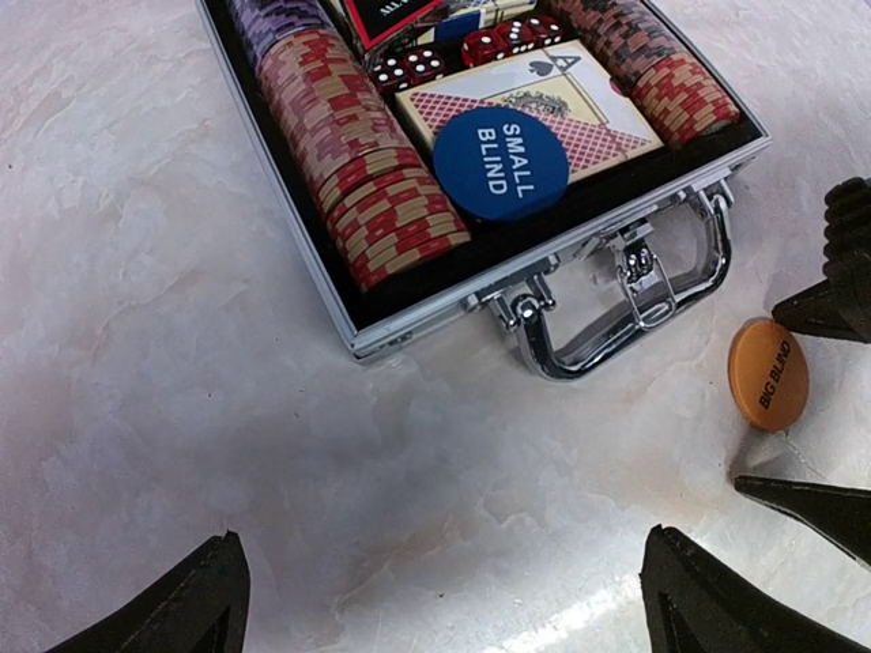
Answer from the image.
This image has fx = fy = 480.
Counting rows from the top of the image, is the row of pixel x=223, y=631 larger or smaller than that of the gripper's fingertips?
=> The row number is larger for pixel x=223, y=631.
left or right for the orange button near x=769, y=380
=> Pretty sure it's right.
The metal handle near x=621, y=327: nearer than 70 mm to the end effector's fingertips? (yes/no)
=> No
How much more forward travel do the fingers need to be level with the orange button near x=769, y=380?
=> The orange button near x=769, y=380: 0.081 m.
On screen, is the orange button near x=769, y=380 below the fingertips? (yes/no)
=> No.
